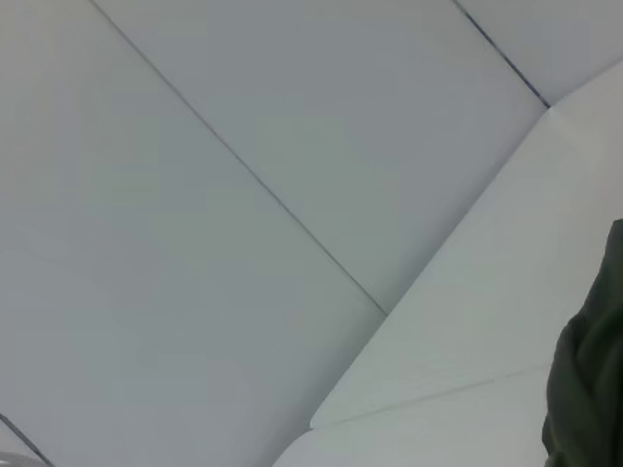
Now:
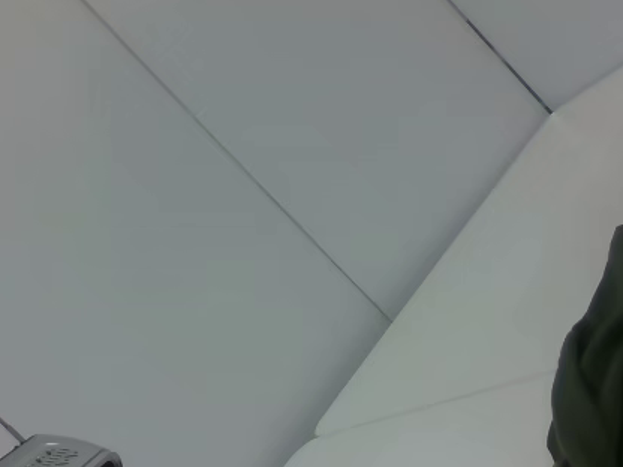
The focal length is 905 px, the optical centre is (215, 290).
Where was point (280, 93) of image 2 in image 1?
[278, 85]
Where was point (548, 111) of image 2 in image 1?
[546, 106]
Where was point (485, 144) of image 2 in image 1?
[483, 139]
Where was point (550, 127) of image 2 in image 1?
[547, 123]
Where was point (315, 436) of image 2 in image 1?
[309, 428]
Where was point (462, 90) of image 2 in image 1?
[460, 84]
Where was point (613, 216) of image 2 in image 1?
[610, 211]
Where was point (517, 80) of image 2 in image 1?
[515, 75]
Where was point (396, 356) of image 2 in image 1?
[391, 350]
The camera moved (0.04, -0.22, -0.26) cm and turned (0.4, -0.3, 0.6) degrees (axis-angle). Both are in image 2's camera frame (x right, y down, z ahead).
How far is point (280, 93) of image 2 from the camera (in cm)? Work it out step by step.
Match in image 1: (278, 85)
Lens distortion: small
Without the rotation = (278, 85) rotated by (-0.4, 0.3, -0.6) degrees = (281, 91)
Disparity in y = 91 − 93 = -2 px, too small to triangulate
Depth ≈ 102.1 cm
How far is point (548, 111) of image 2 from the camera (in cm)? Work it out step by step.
Match in image 1: (546, 106)
Lens distortion: small
Without the rotation = (546, 106) rotated by (-0.4, 0.3, -0.6) degrees = (549, 109)
Disparity in y = 109 − 111 = -2 px, too small to triangulate
Depth ≈ 117.9 cm
